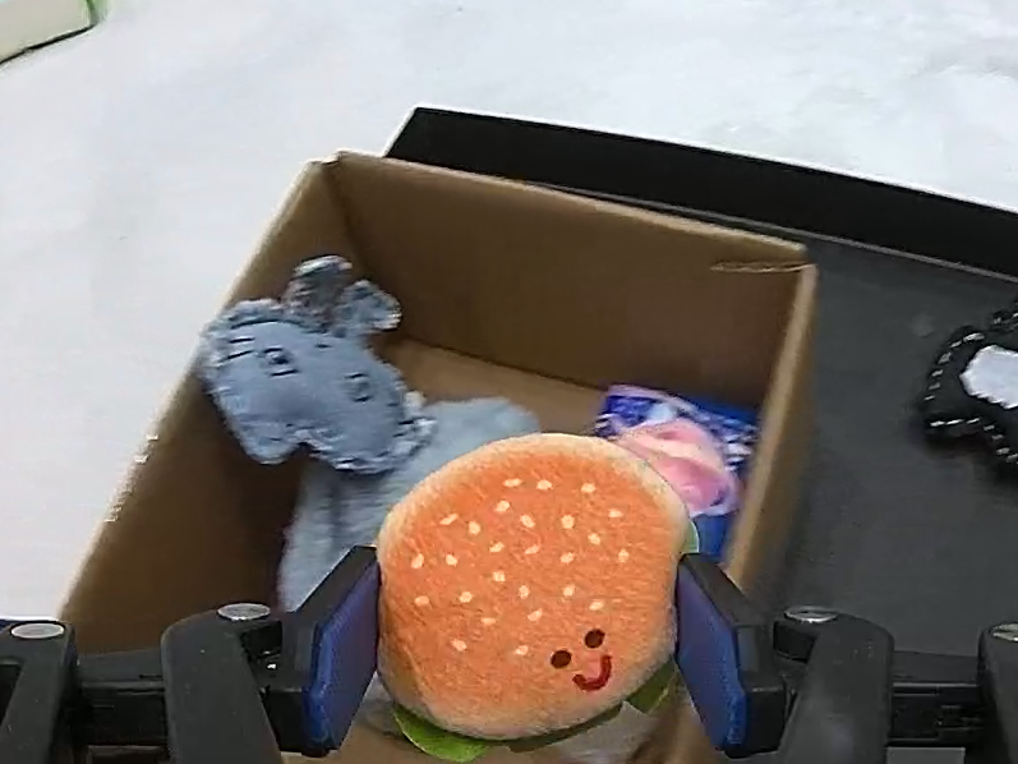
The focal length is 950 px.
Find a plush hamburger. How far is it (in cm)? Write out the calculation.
Pixel: (531, 587)
Edges: (530, 435), (538, 739)
Size in pixels = √((538 - 530)² + (739 - 435)²) = 304 px
Real size ≈ 4.4 cm
Distance from the camera = focal length × real size / size in pixels = 950 × 4.4 / 304 = 13.8 cm
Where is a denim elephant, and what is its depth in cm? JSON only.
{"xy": [308, 395], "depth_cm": 24.4}
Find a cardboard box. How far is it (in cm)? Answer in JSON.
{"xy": [570, 229], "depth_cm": 27.1}
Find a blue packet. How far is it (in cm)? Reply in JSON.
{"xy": [698, 446], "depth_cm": 29.2}
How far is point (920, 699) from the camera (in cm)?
8.4
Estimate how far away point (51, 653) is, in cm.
8.2
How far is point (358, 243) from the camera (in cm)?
31.5
